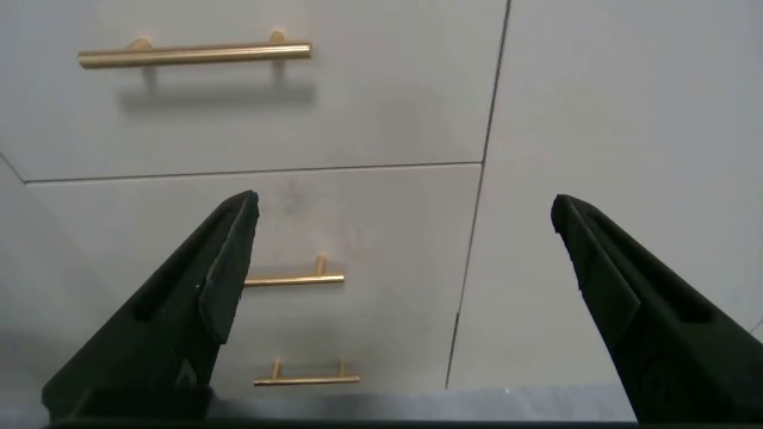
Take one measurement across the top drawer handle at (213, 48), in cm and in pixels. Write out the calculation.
True span ≈ 15.1 cm
Edges: (77, 55), (310, 44)
Span in the image = sqrt((310 - 77)^2 + (55 - 44)^2) = 233 px
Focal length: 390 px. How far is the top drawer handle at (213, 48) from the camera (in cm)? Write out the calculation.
Distance from the camera = focal length * true span / span in the image = 390 * 15.1 / 233 = 25.3 cm
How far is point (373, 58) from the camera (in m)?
0.29
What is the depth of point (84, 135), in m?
0.32
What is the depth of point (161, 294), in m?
0.08
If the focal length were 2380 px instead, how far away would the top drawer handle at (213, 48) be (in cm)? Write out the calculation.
Distance from the camera = focal length * true span / span in the image = 2380 * 15.1 / 233 = 154.2 cm
